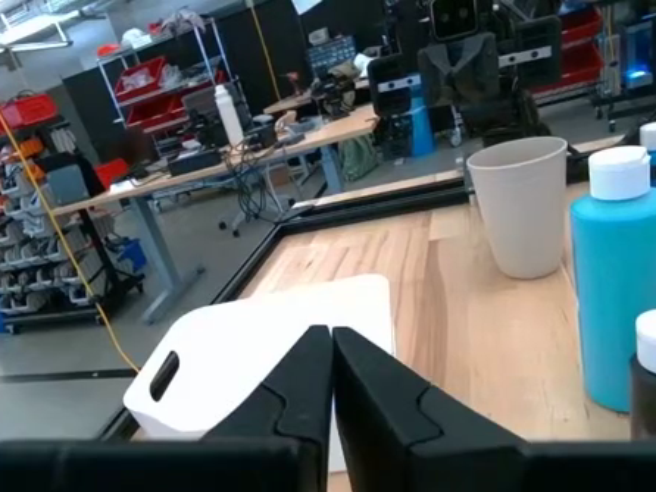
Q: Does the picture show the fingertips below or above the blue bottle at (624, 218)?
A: below
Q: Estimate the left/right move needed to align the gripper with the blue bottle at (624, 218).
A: right 16.2 cm
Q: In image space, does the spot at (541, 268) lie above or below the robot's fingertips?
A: above
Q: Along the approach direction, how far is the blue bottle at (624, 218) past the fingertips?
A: 14.2 cm
